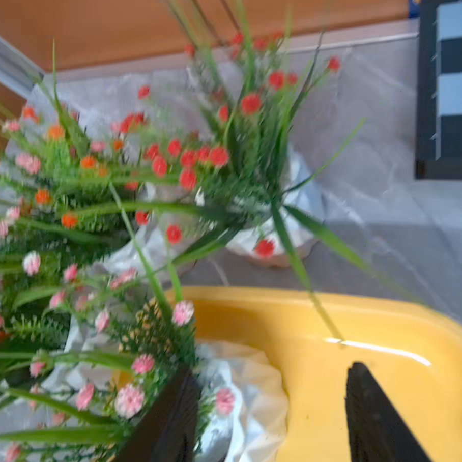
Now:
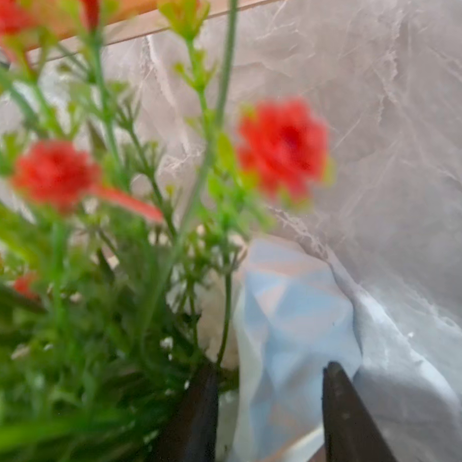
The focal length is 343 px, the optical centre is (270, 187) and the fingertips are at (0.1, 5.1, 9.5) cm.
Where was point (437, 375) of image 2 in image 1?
[356, 215]
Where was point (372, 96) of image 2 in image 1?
[327, 103]
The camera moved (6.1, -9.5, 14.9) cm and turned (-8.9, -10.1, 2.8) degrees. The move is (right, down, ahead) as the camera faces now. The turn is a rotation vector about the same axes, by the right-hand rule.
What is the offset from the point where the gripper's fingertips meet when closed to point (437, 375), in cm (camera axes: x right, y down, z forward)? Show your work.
In image 1: (356, 215)
Lens distortion: small
Corrected for the turn = (356, 215) rotated by (8.9, 10.1, -2.8) degrees = (424, 156)
Parallax in y = 156 - 375 = -219 px
Pixels from centre = 156 - 187 = -31 px
Depth = (focal length · move down - pixels from centre · move ahead) / parallax = (343 · (-9.5) - (-31) · 14.9) / (-219) = (-3258.5 - (-461.9)) / (-219) = -2796.6 / (-219) = 12.8 cm
Right of the camera ≈ 6.3 cm
Down from the camera ≈ 6.6 cm
Offset = (right, down, depth) - fingertips = (6.3, 6.6, 12.8) - (0.1, 5.1, 9.5) = (6.2, 1.5, 3.3) cm
Between the fingers? no
